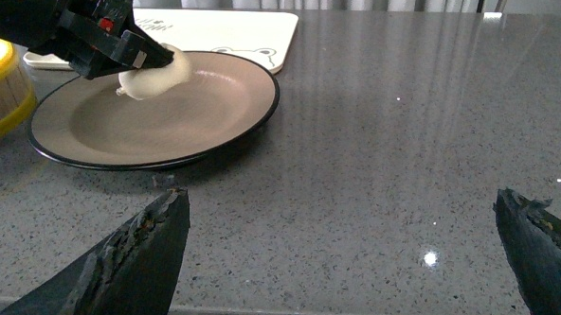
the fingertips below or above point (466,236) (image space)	above
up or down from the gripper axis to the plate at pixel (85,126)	down
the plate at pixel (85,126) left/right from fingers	21.0 cm left
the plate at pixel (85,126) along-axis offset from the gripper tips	21.8 cm
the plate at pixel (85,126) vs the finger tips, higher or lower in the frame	higher
